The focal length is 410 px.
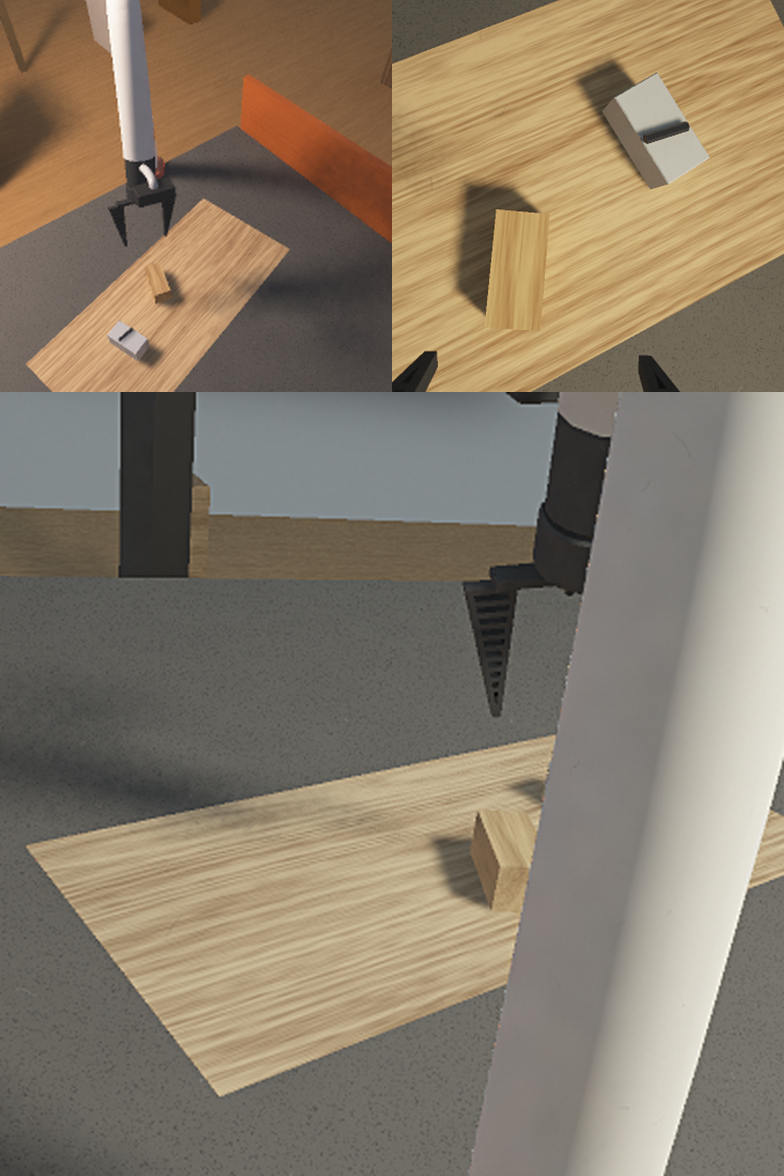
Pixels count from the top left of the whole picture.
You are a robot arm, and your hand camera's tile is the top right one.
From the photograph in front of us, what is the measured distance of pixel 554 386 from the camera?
28.8cm

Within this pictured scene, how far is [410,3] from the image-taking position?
290 millimetres

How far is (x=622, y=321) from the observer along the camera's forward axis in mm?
302

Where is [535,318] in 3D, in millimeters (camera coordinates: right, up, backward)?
(-33, -78, -257)

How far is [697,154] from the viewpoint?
289 millimetres

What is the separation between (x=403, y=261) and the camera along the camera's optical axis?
27.3 cm

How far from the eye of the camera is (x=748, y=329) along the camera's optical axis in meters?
0.323

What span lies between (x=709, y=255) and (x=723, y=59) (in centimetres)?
15.8

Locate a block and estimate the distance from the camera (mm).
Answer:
(517,270), 257 mm

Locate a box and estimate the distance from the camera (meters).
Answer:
(647, 117), 0.284 meters

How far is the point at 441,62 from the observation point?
291mm

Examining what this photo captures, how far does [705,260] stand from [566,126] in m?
0.146

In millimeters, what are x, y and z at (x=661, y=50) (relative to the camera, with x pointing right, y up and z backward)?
(58, 115, -329)

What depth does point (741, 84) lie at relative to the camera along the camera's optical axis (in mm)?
341
